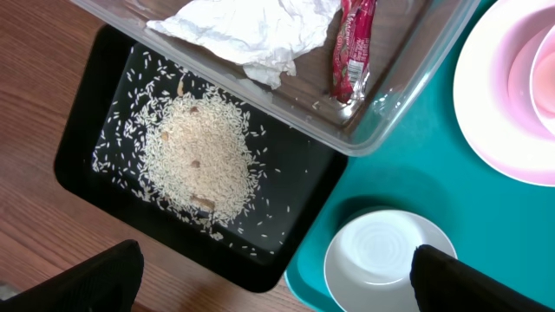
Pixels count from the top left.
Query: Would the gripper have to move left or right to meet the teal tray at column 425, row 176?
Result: right
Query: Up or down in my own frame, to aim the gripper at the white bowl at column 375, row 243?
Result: down
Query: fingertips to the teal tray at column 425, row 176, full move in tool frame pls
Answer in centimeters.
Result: 15.0 cm right, then 7.7 cm down, then 18.1 cm forward
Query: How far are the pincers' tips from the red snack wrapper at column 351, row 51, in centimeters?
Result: 19.9 cm
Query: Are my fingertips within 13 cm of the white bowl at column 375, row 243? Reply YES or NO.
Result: NO
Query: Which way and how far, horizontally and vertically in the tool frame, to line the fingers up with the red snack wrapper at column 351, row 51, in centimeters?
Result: 6.1 cm right, then 4.5 cm up
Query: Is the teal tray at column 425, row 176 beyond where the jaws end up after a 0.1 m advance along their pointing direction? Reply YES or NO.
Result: YES
